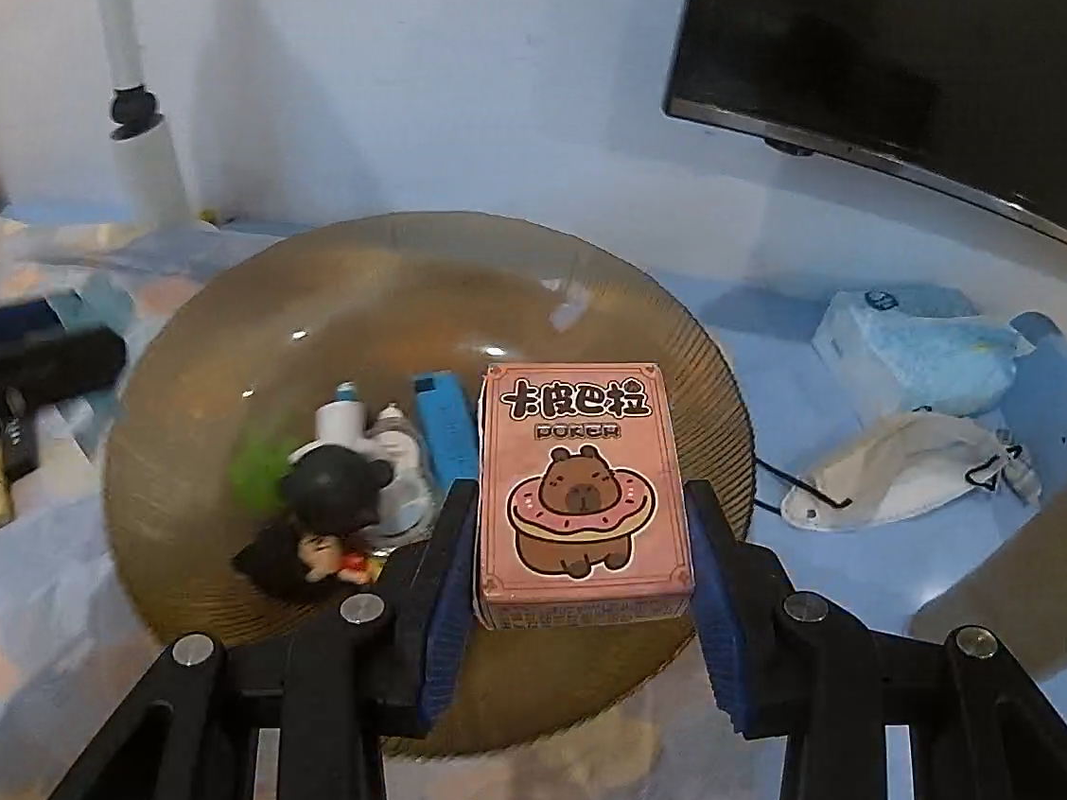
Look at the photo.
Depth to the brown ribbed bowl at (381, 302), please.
31.3 cm

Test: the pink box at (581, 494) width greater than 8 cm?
no

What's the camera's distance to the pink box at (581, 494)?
11.3 cm

